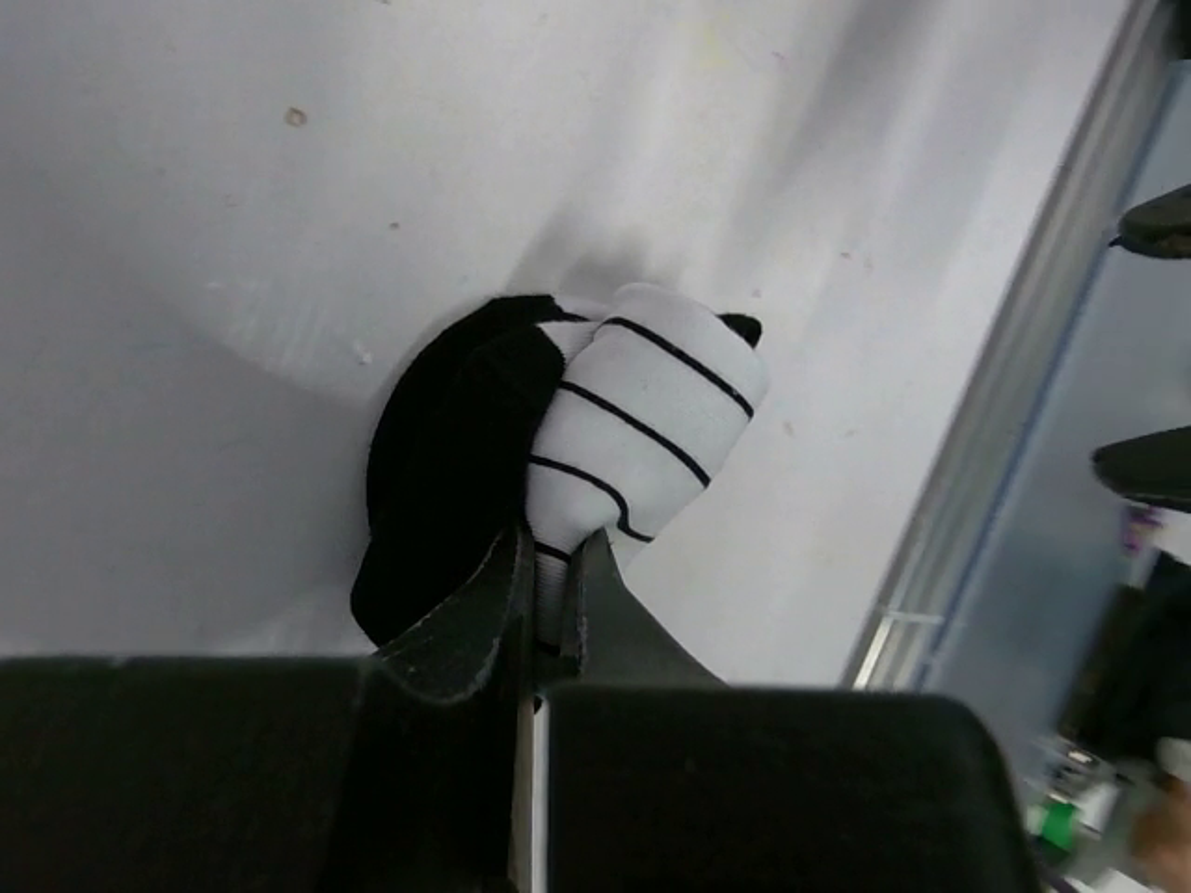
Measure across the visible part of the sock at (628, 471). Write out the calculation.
Physical size: about 3.2 cm
Edges: (544, 420), (684, 505)
Size in pixels = sqrt((684 - 544)^2 + (505 - 420)^2) = 164 px
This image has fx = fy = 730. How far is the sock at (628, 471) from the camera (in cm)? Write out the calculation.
Distance from the camera = focal length * physical size / size in pixels = 730 * 3.2 / 164 = 14.2 cm
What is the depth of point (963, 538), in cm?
35.0
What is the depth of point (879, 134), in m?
0.21
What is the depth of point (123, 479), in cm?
11.1
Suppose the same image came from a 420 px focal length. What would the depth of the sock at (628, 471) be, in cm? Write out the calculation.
Distance from the camera = focal length * physical size / size in pixels = 420 * 3.2 / 164 = 8.2 cm
